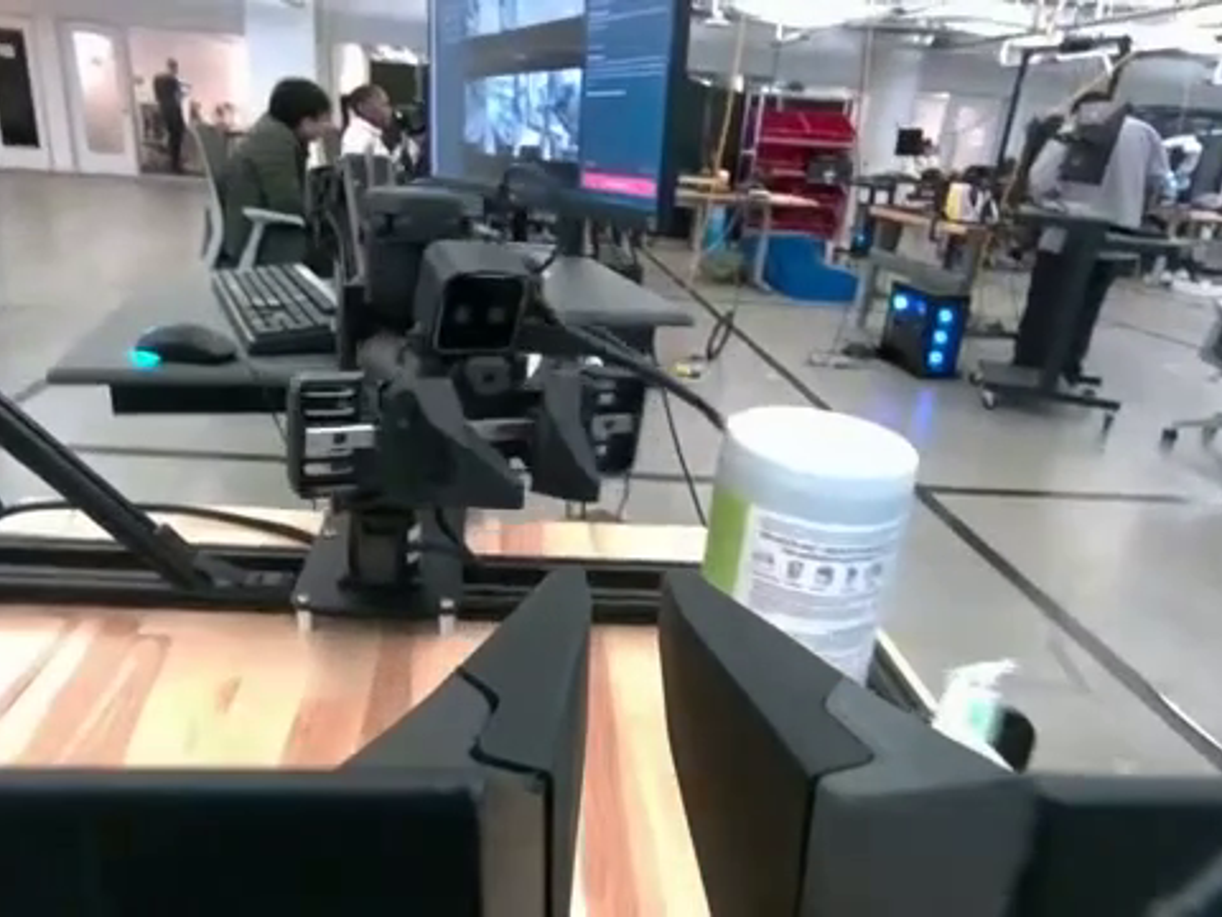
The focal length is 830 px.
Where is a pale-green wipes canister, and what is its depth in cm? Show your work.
Pixel: (818, 469)
Opposite edges: (711, 511), (893, 558)
Size in pixels = sqrt((893 - 711)**2 + (558 - 511)**2) = 188 px
True size ~ 10.0 cm
Distance = focal length * true size / size in pixels = 830 * 10.0 / 188 = 44.1 cm
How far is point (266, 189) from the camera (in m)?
3.231
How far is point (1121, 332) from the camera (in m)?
5.287
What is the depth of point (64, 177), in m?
5.126
